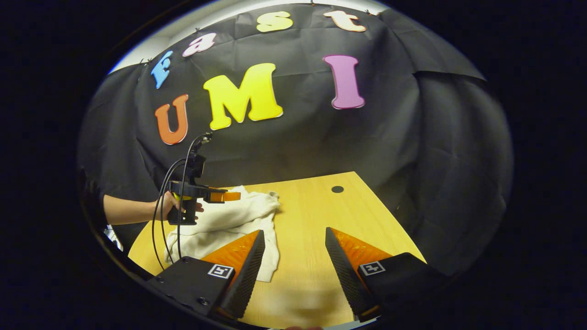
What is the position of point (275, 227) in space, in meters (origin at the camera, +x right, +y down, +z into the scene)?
(-0.062, 0.222, 0.456)

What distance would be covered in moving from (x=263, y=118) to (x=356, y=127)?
1.375 ft

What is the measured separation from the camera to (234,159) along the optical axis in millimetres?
686

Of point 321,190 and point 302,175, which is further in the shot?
point 302,175

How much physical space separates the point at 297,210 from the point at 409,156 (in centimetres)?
63.5

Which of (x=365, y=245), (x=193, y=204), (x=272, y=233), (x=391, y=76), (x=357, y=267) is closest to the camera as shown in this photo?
(x=357, y=267)

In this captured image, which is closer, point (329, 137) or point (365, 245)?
point (365, 245)

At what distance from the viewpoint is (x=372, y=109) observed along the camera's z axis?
55.8 centimetres

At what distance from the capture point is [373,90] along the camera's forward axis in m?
0.514

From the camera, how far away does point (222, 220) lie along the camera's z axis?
1.429 ft

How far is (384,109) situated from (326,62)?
365mm

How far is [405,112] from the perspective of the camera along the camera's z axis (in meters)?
0.535

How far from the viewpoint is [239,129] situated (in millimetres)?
615

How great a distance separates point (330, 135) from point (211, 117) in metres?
0.573

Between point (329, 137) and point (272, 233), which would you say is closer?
point (272, 233)

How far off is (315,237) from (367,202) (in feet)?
0.831

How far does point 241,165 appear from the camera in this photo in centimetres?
70.2

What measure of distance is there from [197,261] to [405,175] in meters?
0.882

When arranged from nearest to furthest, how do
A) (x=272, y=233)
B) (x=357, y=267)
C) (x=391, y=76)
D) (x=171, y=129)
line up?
(x=357, y=267)
(x=272, y=233)
(x=391, y=76)
(x=171, y=129)

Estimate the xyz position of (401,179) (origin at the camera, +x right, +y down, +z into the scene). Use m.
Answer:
(0.590, 0.067, 0.653)

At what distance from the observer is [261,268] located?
290 mm

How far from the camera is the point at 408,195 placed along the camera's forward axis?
638 mm

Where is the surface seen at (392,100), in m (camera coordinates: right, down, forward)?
(0.477, -0.379, 0.524)
